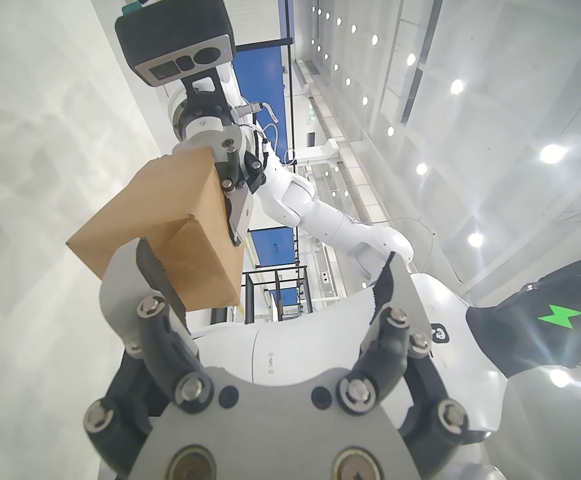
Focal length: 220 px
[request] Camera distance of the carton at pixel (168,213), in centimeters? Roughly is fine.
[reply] It's roughly 12 cm from the lens.
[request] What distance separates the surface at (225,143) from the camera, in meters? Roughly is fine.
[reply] About 0.20 m from the camera.
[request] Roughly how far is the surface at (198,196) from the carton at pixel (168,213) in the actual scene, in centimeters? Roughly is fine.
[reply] Just about 2 cm.
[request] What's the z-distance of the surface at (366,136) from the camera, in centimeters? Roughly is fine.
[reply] The surface at (366,136) sits about 589 cm away.
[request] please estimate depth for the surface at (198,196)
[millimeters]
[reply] That's 130 mm.
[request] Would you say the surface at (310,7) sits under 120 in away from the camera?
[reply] nope
